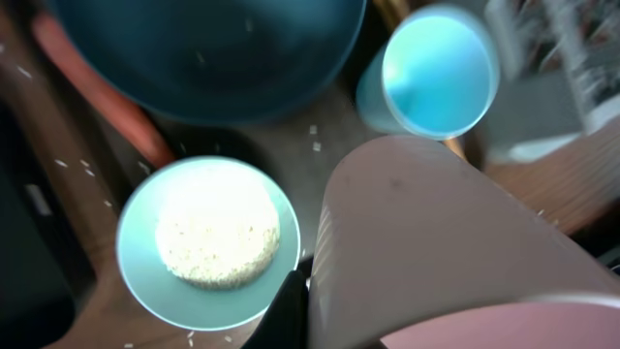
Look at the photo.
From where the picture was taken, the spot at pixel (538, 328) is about 3.1 in away.
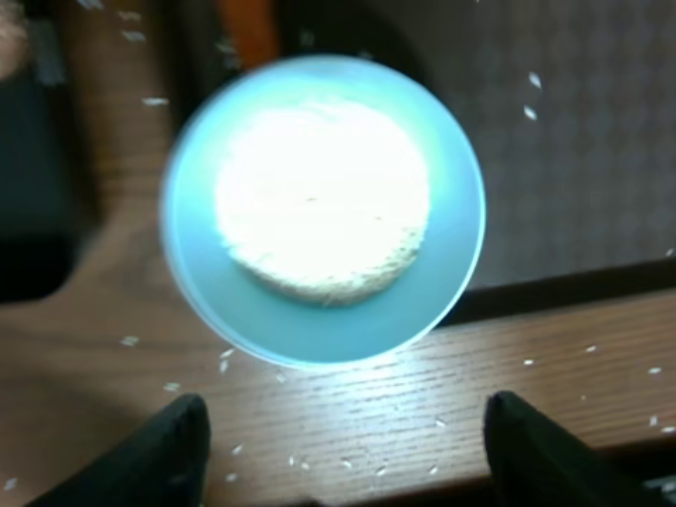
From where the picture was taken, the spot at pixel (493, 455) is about 3.5 in away.
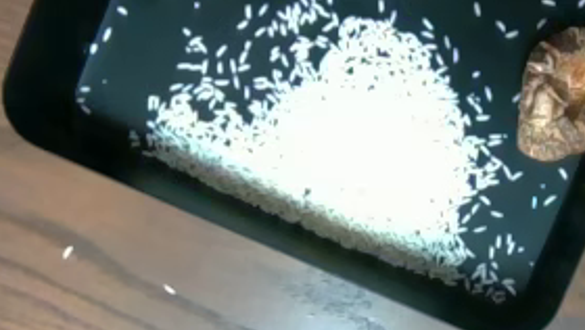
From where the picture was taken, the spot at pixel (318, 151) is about 13.5 in away.
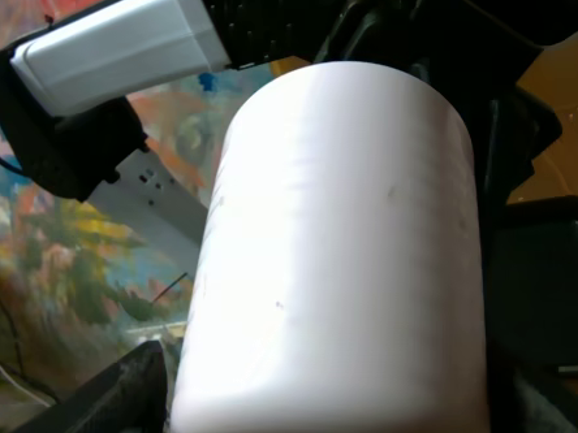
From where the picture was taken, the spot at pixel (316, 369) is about 2.7 in away.
